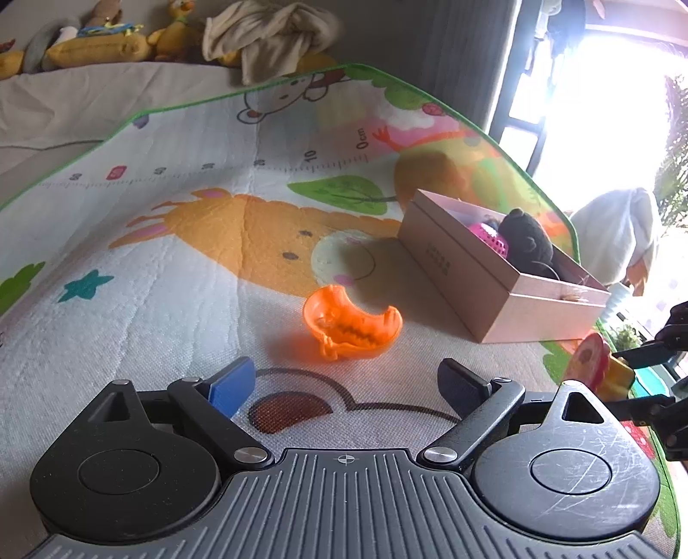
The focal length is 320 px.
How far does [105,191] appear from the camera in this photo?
0.447 metres

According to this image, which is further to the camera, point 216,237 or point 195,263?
point 216,237

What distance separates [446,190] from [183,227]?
0.404 meters

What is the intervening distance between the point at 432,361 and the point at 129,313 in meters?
0.202

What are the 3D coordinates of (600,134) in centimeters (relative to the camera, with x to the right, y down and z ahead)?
(200.8, -117.4, 172.8)

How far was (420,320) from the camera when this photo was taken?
255mm

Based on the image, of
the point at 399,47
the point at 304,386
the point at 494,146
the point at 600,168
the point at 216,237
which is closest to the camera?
the point at 304,386

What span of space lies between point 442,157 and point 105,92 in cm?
105.0

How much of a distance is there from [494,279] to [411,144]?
375 mm

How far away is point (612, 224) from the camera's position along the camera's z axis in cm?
91.0

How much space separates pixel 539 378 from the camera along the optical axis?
0.227 metres

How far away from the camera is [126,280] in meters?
0.188

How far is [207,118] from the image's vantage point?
24.57 inches

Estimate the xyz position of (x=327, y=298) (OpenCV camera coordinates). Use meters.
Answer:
(-0.011, 0.009, 0.194)

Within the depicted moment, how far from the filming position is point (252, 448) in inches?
2.51

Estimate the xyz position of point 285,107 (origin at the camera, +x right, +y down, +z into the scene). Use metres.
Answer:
(-0.131, -0.384, 0.618)

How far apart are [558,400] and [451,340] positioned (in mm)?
172

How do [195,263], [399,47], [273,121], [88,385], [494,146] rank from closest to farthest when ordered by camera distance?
[88,385]
[195,263]
[494,146]
[273,121]
[399,47]

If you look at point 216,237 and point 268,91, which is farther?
point 268,91

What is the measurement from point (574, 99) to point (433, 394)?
9.998ft

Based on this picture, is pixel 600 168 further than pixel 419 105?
Yes

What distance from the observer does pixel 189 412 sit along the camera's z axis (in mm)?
72

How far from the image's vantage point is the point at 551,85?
2.024 m
